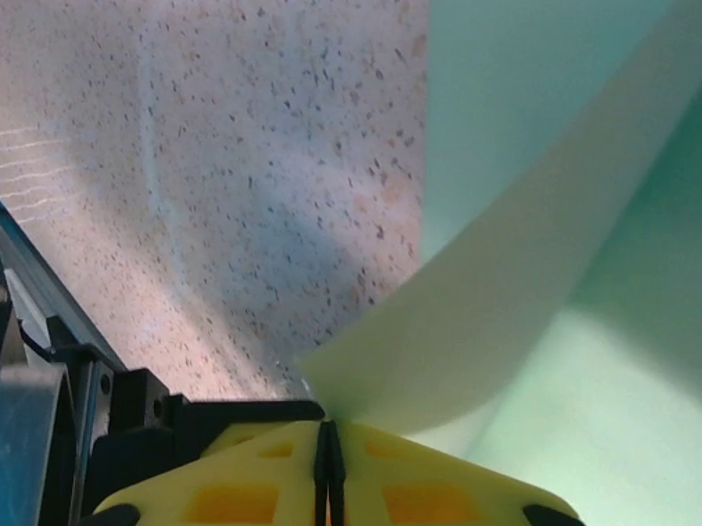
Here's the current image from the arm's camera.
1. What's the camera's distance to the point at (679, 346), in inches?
3.8
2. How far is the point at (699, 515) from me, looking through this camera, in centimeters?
10.4
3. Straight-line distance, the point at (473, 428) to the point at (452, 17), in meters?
0.093
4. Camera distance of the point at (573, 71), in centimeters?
9.5
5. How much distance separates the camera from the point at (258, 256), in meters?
0.191
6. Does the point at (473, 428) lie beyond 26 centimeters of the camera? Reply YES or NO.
NO
